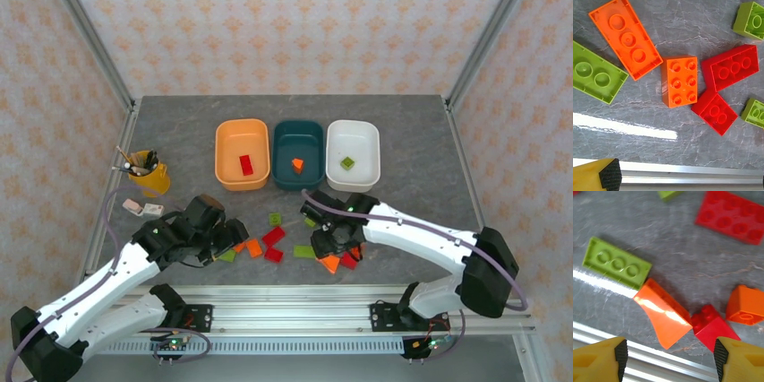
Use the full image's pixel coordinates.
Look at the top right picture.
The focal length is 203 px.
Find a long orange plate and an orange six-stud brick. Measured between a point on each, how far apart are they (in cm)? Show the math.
Long orange plate: at (625, 36), depth ~ 16.9 cm
Orange six-stud brick: at (679, 81), depth ~ 19.0 cm
Difference across the image ~ 5.8 cm
Depth difference = 19.0 - 16.9 = 2.1 cm
Total distance = sqrt(difference across the image**2 + depth difference**2) = sqrt(5.8**2 + 2.1**2) = 6.2 cm
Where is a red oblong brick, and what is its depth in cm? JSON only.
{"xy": [729, 67], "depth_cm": 21.7}
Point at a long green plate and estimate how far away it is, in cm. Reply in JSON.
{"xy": [577, 65], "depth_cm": 15.5}
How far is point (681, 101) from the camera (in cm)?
19.7
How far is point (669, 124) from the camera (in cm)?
22.6
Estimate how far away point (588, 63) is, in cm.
15.9
